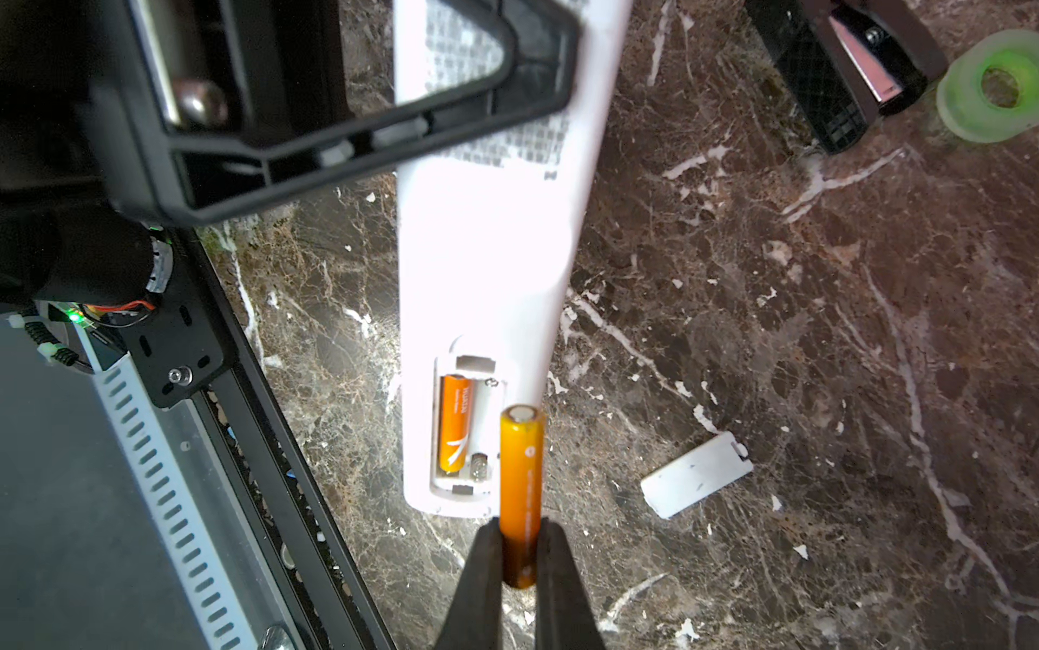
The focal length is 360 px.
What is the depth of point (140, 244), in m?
0.248
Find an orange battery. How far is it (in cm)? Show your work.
Position in the image: (521, 418)
Edge pixels: (519, 588), (523, 405)
Span in the image = sqrt((523 - 519)^2 + (588 - 405)^2) = 183 px
Physical span ≈ 4.1 cm
Depth = focal length * physical span / span in the image = 360 * 4.1 / 183 = 8.1 cm
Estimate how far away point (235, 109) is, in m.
0.068
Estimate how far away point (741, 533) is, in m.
0.217
